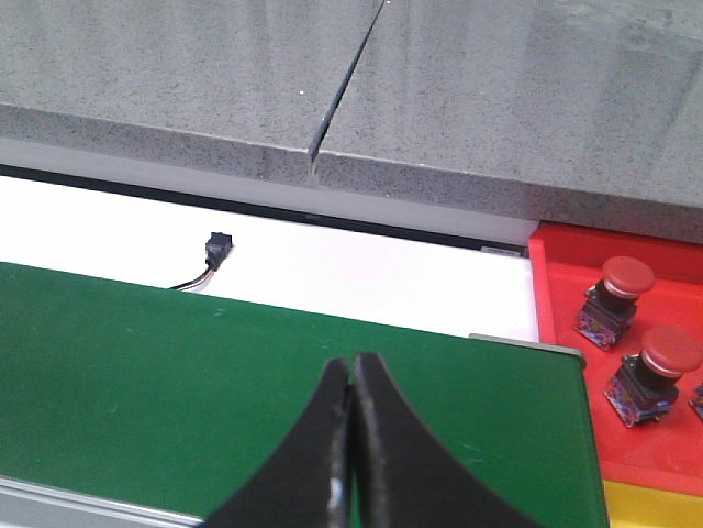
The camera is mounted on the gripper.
The red button at (672, 352) stays where it is. Does the red tray at (653, 455) need to move up or down in the image to get there?
up
Moving the small black plug at (218, 246) horizontally to reach the red button at (672, 352): right or left?
right
With respect to the picture, does the small black plug at (218, 246) head down or up to reach the red button at (672, 352)?
down
left or right: which way does the small black plug at (218, 246) go to reach the red tray at (653, 455)?
right
